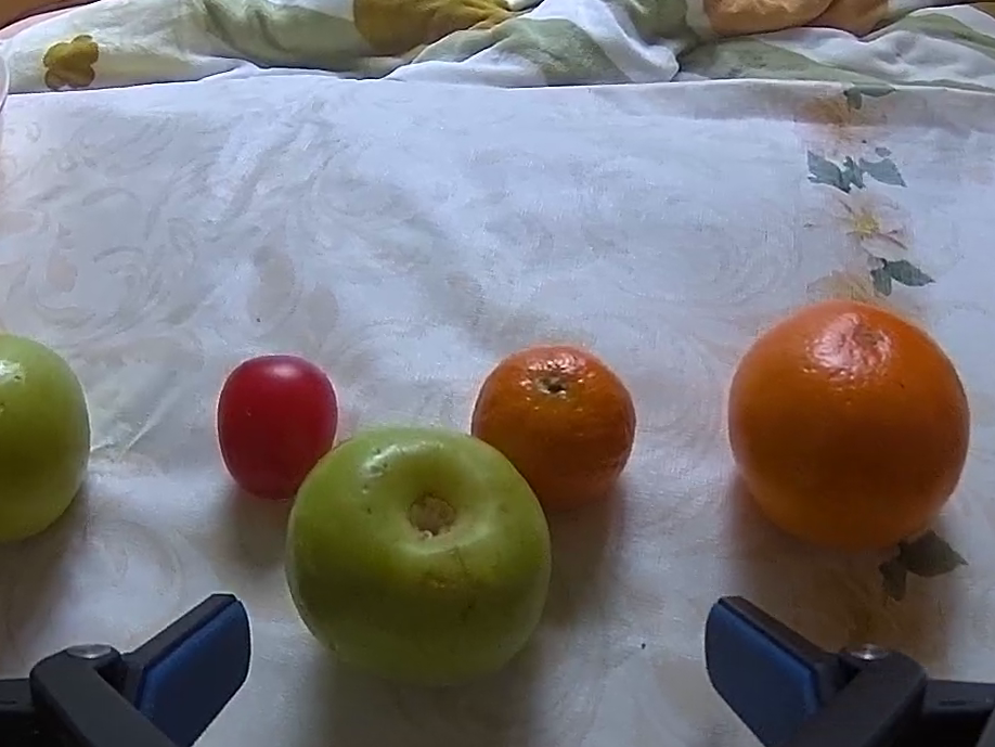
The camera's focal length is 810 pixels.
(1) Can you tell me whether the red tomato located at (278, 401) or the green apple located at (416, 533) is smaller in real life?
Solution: The red tomato
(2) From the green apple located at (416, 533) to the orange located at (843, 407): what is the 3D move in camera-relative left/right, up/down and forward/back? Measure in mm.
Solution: 84 mm right / 22 mm up / 14 mm forward
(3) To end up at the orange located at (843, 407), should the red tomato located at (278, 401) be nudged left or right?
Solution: Right
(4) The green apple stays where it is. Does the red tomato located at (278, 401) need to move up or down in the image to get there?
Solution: Down
